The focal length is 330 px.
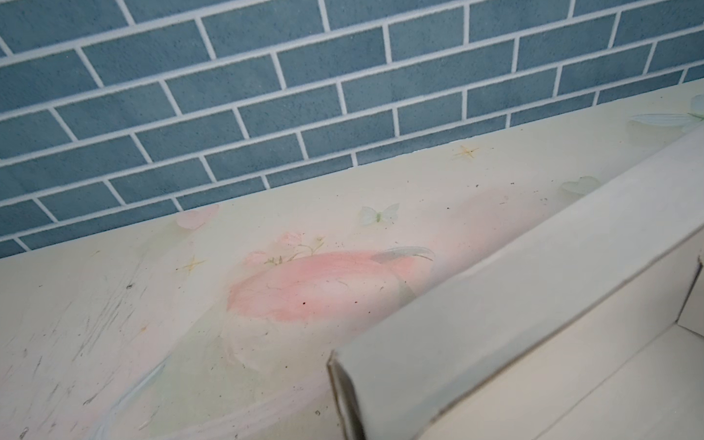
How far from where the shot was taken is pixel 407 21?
0.399 meters

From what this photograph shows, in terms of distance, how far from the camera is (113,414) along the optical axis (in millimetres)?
228

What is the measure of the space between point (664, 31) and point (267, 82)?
1.651 ft

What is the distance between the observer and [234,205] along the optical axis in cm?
43.0

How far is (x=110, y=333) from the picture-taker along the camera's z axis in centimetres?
29.6

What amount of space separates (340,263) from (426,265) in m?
0.078

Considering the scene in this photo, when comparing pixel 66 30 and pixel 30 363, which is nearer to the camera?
pixel 30 363

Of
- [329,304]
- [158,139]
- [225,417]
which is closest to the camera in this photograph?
[225,417]

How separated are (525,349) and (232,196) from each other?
1.548 ft

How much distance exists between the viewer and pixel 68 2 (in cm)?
37.0

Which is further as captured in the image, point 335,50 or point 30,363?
point 335,50

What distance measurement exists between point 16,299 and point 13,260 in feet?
0.335

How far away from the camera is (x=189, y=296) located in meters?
0.312

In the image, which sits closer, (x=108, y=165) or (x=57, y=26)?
(x=57, y=26)

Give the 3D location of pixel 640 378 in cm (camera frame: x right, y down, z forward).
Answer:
(16.1, 8.2, 16.0)

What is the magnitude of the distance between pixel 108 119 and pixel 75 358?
26.1 centimetres

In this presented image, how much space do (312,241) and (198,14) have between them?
0.246m

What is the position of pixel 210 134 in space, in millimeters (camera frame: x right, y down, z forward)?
(-173, -94, 443)

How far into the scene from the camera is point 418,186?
0.370m

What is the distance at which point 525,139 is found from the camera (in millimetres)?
401

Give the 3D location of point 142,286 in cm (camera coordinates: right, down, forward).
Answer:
(-20.9, 6.5, 34.2)

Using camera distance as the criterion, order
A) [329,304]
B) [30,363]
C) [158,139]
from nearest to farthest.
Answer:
[329,304]
[30,363]
[158,139]

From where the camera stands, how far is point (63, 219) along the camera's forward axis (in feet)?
1.575
